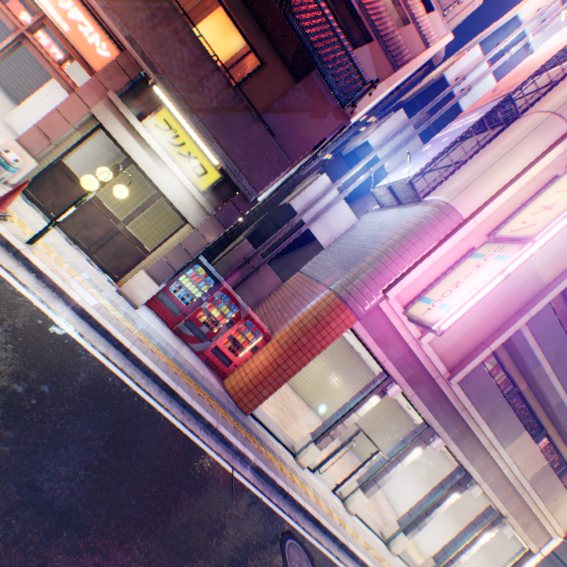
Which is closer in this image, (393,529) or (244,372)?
(244,372)

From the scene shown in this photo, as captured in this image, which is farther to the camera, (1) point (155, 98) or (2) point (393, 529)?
(2) point (393, 529)

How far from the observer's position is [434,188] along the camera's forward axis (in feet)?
32.7

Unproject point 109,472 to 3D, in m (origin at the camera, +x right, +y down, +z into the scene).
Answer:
(-2.44, 2.65, 3.98)

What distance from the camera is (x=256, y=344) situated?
8.99m

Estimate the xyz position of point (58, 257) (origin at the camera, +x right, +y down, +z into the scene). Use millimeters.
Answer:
(-4971, -576, 6250)

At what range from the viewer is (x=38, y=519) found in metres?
2.97

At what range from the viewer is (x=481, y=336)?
975cm

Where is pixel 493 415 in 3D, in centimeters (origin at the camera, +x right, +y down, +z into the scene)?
(758, 479, 1026)

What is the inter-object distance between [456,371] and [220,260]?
10351 mm

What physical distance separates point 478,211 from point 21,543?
37.2 feet

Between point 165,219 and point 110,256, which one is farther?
point 165,219

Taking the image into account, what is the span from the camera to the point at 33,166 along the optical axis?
21.8ft

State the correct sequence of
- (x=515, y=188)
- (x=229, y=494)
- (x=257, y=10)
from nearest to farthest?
(x=229, y=494)
(x=257, y=10)
(x=515, y=188)

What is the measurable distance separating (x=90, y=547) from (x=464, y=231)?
10385mm

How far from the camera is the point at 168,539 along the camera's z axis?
401 cm

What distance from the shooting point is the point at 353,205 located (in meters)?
16.5

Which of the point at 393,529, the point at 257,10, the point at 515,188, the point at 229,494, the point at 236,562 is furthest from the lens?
the point at 393,529

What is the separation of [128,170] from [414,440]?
1398cm

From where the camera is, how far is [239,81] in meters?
7.79

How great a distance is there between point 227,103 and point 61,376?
6191mm

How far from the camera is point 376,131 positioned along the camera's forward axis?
12867mm

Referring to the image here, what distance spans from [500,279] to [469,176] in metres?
3.72
